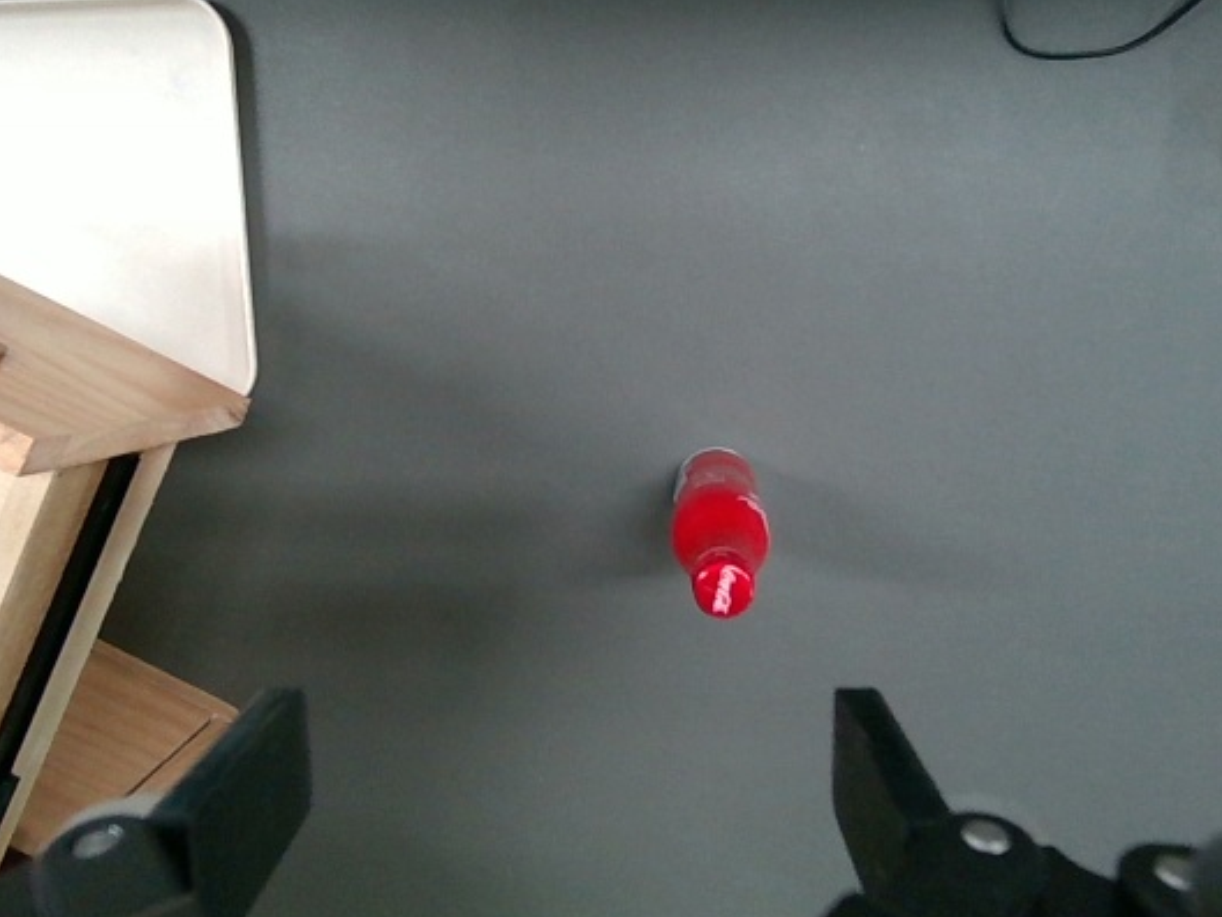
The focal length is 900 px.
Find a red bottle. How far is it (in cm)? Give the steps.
Pixel: (723, 536)
Edges: (672, 533), (769, 533)
Size in the image = 769 - 672 = 97 px
True size ≈ 5.1 cm
Depth = focal length × true size / size in the image = 900 × 5.1 / 97 = 47.3 cm
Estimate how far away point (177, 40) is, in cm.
56.9
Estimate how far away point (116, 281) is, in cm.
59.7
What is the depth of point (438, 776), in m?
0.634
